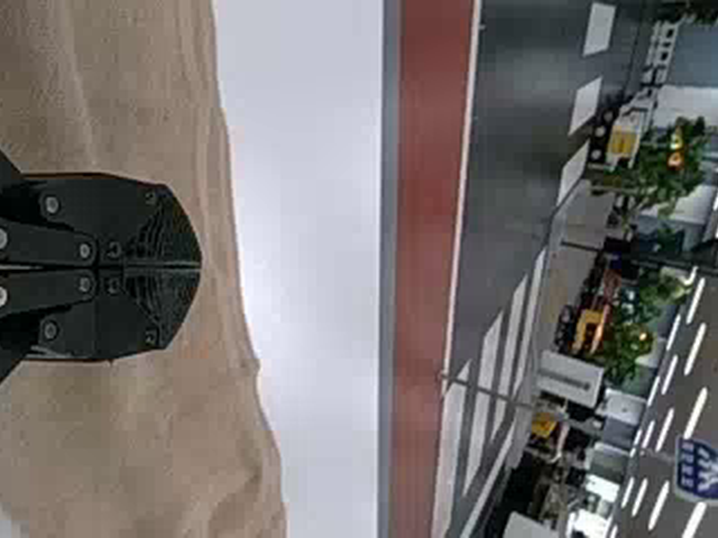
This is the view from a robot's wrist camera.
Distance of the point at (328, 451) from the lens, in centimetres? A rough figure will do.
About 54 centimetres
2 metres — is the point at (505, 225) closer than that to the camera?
Nope
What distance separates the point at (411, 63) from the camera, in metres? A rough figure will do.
About 2.19 metres
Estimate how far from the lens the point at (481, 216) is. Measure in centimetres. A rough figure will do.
About 365 centimetres
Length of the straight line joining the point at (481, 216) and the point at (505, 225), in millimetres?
About 822 millimetres
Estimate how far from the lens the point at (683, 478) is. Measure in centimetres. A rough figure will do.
About 270 centimetres
